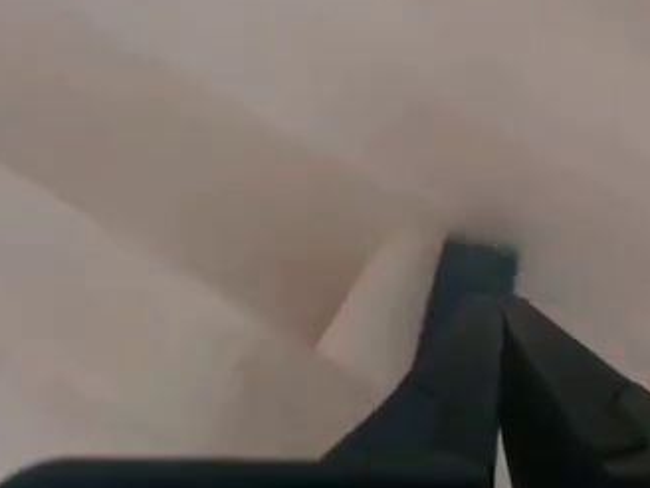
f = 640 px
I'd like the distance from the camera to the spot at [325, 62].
16.4 centimeters
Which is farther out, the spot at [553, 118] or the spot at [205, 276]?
The spot at [205, 276]
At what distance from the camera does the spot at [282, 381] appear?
18.7 centimeters
